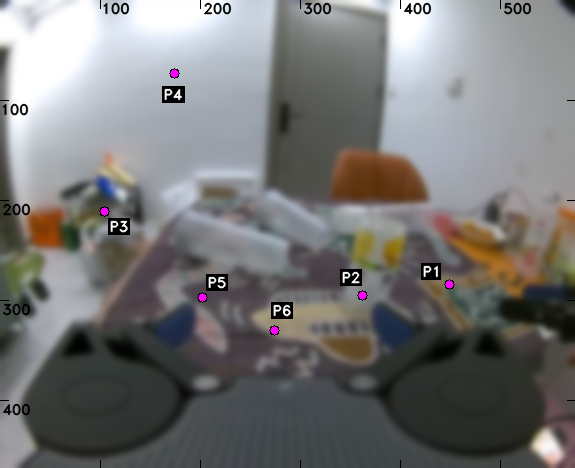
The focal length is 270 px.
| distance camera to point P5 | 34.6 centimetres |
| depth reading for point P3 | 167.4 centimetres |
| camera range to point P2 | 31.2 centimetres |
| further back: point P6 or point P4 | point P4 |
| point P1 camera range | 39.9 centimetres |
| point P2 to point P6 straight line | 11.5 centimetres |
